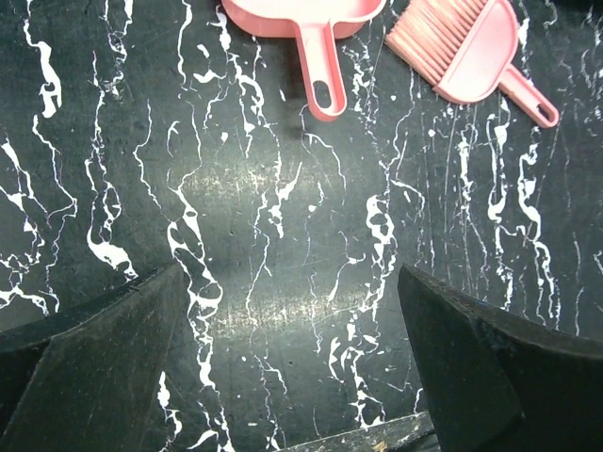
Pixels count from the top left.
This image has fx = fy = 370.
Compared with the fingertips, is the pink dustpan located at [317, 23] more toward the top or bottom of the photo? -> The pink dustpan located at [317, 23] is nearer the top of the photo than the fingertips.
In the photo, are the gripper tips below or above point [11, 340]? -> In the photo, the gripper tips are above point [11, 340].
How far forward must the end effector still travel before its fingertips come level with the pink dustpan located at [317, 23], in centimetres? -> Estimated 21.4 centimetres.
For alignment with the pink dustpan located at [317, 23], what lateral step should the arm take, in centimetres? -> Roughly 1.8 centimetres right for the pink dustpan located at [317, 23].
